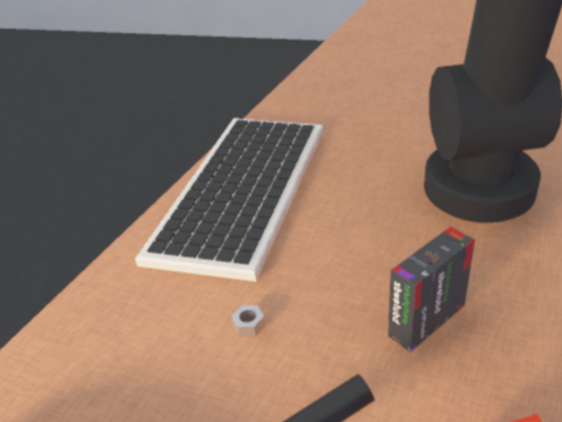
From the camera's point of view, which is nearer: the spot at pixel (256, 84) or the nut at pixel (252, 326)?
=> the nut at pixel (252, 326)
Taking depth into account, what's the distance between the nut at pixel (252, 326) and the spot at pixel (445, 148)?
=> 28.0 cm
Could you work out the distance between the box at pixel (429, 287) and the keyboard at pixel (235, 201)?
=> 28.0 cm
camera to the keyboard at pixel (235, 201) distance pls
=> 67.2 cm
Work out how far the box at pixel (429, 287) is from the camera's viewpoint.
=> 46.5 cm
